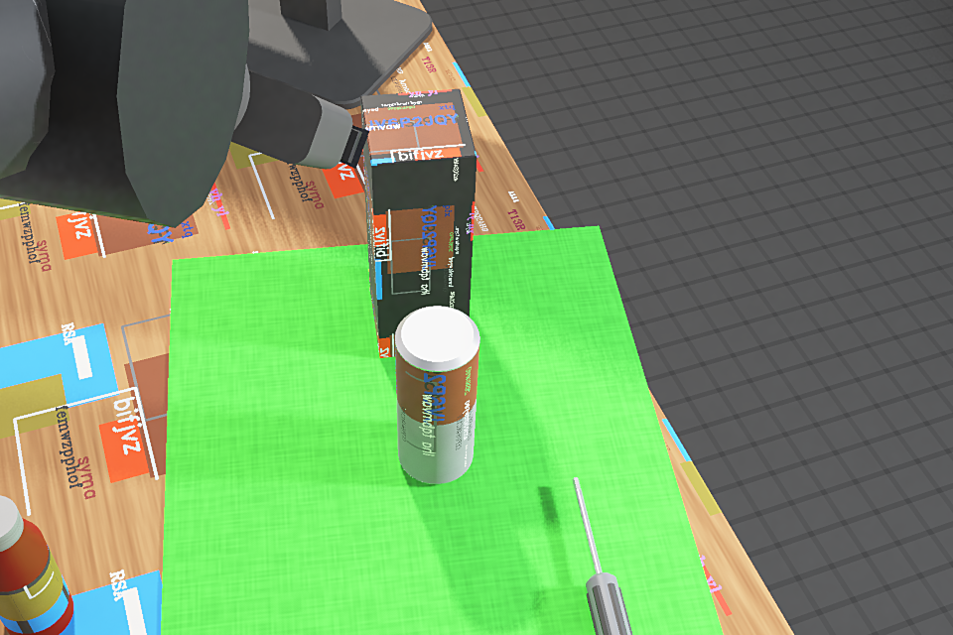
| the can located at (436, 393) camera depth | 28.8 inches |
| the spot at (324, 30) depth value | 45.0 inches |
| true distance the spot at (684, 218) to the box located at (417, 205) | 60.7 inches |
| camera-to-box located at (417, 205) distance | 30.5 inches |
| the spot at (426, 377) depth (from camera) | 28.4 inches |
